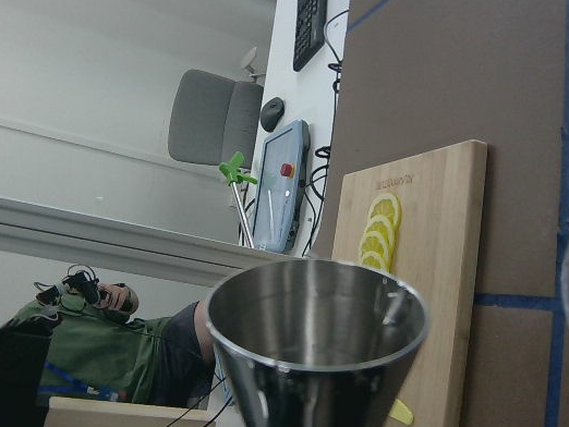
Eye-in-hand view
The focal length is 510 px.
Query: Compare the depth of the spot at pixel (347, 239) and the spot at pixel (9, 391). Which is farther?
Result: the spot at pixel (9, 391)
